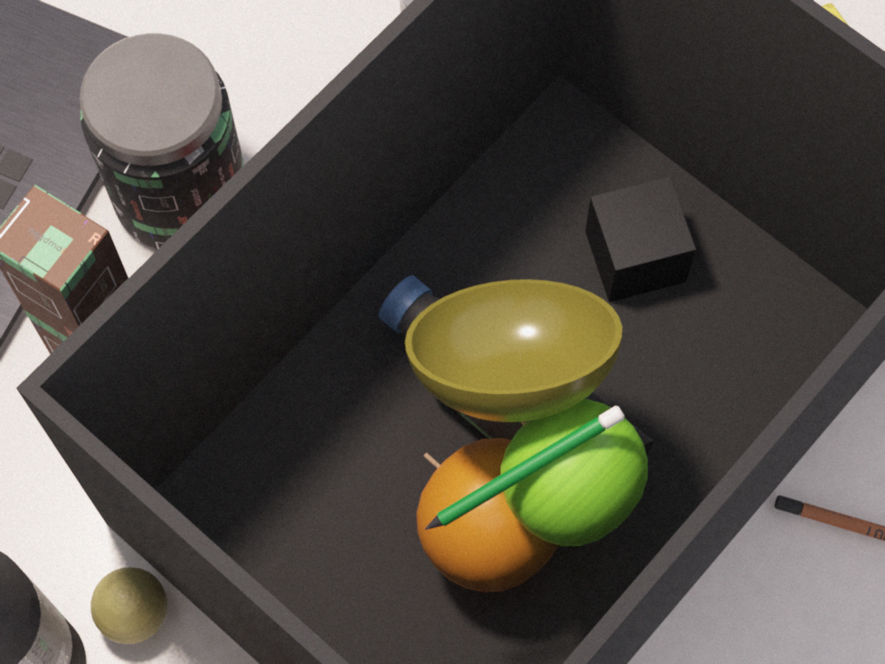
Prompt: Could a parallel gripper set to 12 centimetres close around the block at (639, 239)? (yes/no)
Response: yes

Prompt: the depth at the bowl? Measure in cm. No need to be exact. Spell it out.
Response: ninety centimetres

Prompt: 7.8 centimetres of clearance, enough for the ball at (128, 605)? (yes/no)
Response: yes

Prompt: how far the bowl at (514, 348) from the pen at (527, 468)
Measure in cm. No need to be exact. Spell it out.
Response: nine centimetres

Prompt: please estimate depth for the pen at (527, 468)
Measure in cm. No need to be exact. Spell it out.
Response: eighty-four centimetres

